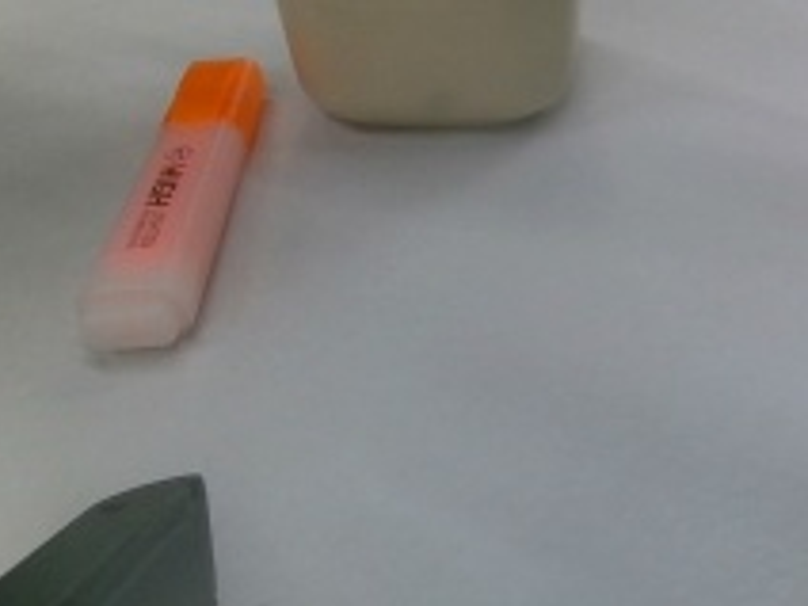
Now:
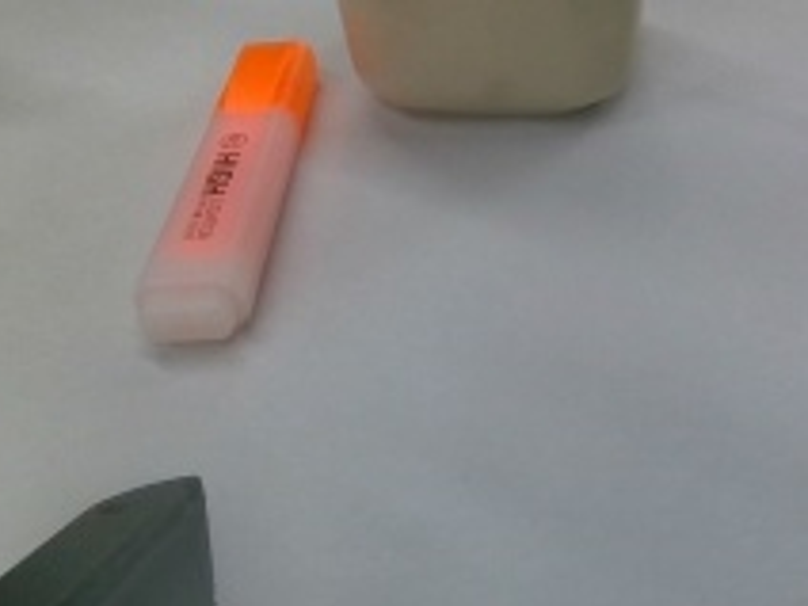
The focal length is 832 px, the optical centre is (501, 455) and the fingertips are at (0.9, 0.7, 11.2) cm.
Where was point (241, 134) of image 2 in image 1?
[186, 147]
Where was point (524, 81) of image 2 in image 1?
[467, 92]
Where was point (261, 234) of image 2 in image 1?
[205, 243]
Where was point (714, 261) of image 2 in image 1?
[656, 263]
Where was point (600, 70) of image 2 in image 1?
[542, 80]
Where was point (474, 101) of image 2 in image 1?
[418, 112]
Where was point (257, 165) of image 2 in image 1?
[201, 177]
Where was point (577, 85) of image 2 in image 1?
[520, 95]
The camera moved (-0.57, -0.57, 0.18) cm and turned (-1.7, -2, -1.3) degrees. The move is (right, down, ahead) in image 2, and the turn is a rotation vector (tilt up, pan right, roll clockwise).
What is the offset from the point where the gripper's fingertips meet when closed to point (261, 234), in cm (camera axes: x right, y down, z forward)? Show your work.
Match in image 1: (205, 243)
Lens distortion: small
Without the rotation = (205, 243) rotated by (1.7, 2, 1.3) degrees = (240, 213)
Shift in x = 240 - 261 = -21 px
Pixels from centre = 240 - 501 = -261 px
Depth = (focal length × move right - pixels from centre × move ahead) / shift = (832 × (-0.57) - (-261) × 0.18) / (-21) = (-474.24 - (-46.98)) / (-21) = -427.26 / (-21) = 20.3 cm
Right of the camera = (x - centre x) × depth / focal length = (261 - 501) × 20.3 / 832 = -5.9 cm
Down from the camera = (y - centre y) × depth / focal length = (234 - 455) × 20.3 / 832 = -5.4 cm
From the fingertips = (right, down, depth) - fingertips = (-5.9, -5.4, 20.3) - (0.9, 0.7, 11.2) = (-6.8, -6.1, 9.1) cm
Would closing now pinch that exact spot? no
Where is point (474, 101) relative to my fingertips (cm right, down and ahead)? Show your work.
Match in image 1: (418, 112)
Lens distortion: small, but there's too little parallax to triangulate reliably
Depth by eye ≈ 22.6 cm
Right of the camera = (x - centre x) × depth / focal length = (474 - 501) × 22.6 / 832 = -0.7 cm
Down from the camera = (y - centre y) × depth / focal length = (101 - 455) × 22.6 / 832 = -9.6 cm
From the fingertips = (right, down, depth) - fingertips = (-0.7, -9.6, 22.6) - (0.9, 0.7, 11.2) = (-1.6, -10.3, 11.4) cm
Would closing now pinch that exact spot? no
